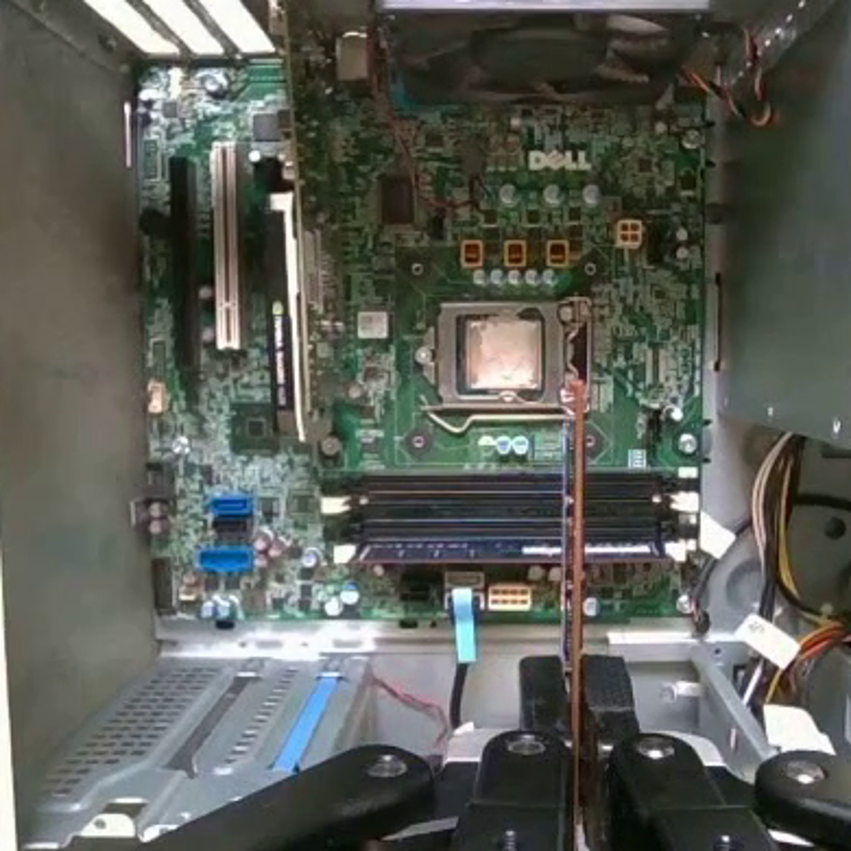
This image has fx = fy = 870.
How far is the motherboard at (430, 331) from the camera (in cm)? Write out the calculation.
True size ≈ 24.2 cm
Endpoints: (147, 331), (701, 331)
Size in pixels = 701 − 147 = 554 px
Depth = focal length × true size / size in pixels = 870 × 24.2 / 554 = 38.0 cm
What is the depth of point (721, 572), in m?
0.397
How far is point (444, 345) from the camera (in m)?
0.373
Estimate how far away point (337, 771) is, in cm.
10.7
